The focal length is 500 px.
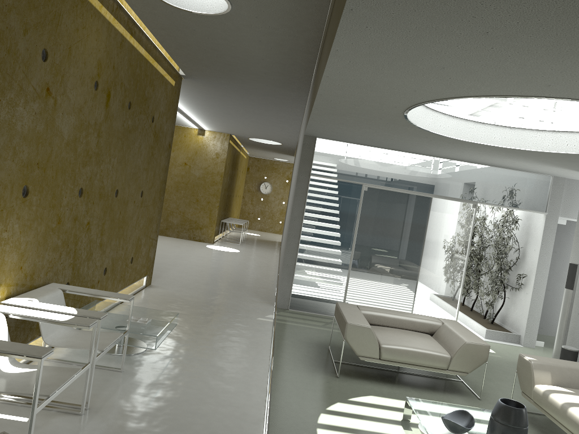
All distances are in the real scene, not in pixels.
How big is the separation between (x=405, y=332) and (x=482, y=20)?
3936 mm

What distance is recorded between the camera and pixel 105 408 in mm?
3622

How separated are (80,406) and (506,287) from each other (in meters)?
7.00

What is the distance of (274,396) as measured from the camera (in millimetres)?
4327

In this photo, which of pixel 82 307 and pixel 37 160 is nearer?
pixel 37 160

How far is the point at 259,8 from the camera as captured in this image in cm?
436

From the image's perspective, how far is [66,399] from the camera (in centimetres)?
365

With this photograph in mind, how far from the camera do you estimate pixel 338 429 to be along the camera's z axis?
12.7ft

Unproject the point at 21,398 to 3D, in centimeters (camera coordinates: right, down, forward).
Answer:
(-189, 128, 354)

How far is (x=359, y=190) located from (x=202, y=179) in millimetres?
8001

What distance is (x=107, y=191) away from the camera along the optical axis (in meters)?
5.36

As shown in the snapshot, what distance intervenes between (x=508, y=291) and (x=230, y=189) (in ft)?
34.8

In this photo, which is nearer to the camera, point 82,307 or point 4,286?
point 4,286

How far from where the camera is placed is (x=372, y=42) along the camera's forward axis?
2.98m

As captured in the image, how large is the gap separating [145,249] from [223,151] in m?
7.85

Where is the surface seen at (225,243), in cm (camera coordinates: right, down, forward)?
(-197, 83, 1550)

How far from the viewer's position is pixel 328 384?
4822 millimetres

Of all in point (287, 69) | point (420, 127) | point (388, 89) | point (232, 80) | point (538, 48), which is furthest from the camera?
point (232, 80)

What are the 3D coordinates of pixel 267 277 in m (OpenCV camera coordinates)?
(-0.46, 1.26, 10.52)

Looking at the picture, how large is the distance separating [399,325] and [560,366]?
65.8 inches

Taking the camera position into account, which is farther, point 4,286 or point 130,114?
point 130,114

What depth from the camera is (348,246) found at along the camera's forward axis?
7757 mm

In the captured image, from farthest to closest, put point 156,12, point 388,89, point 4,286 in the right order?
point 156,12, point 388,89, point 4,286
